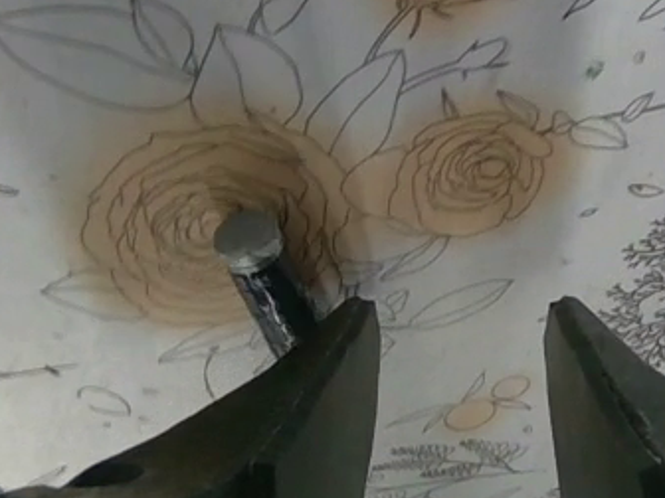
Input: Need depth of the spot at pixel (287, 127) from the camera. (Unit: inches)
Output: Around 5.0 in.
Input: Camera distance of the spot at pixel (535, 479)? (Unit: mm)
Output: It's about 211 mm away.
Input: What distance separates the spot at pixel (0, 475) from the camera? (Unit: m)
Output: 0.169 m from the camera.
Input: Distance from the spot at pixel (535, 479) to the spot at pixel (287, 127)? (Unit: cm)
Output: Just about 12.6 cm.
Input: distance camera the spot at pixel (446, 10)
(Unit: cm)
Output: Close to 11.8 cm.
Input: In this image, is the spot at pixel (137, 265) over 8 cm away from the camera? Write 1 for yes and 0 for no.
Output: 1
